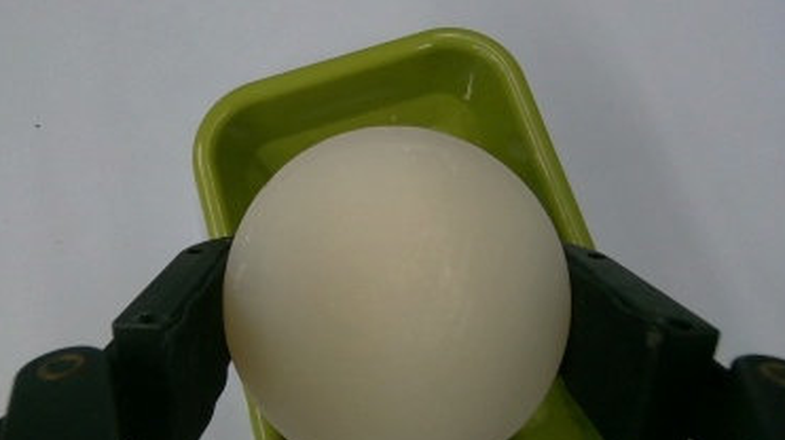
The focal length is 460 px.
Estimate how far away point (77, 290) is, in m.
0.157
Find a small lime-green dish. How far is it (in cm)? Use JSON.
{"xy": [436, 79], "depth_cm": 13.5}
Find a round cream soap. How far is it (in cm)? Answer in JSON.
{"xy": [396, 282], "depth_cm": 6.6}
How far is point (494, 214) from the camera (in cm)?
7.0
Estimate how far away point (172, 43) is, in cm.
17.4
